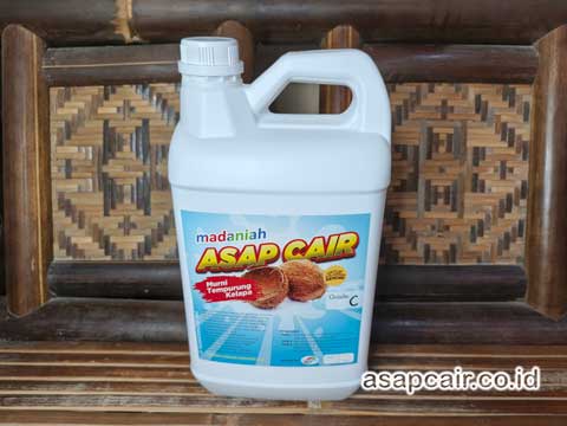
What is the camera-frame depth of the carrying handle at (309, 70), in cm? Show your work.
Edges: (245, 88), (389, 106)
Physical size across the view ≈ 12.0 cm
Size in the image = √((389 - 245)² + (106 - 88)²) = 145 px
Focal length ≈ 380 px
Depth = focal length · physical size / size in the image = 380 · 12.0 / 145 = 31.4 cm
